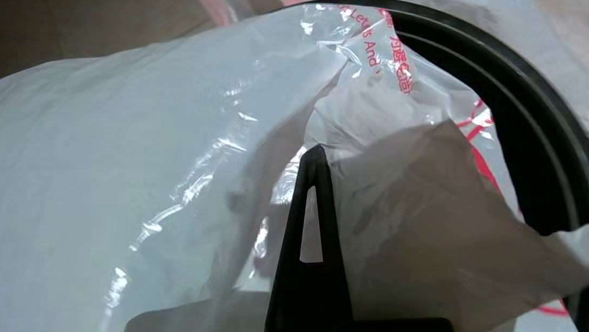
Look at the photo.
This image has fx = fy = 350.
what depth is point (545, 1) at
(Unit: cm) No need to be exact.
46 cm.

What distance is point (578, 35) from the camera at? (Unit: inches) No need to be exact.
18 in.

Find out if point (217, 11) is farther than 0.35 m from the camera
Yes.

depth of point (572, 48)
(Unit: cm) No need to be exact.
45 cm.

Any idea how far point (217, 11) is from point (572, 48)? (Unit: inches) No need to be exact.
21 in.

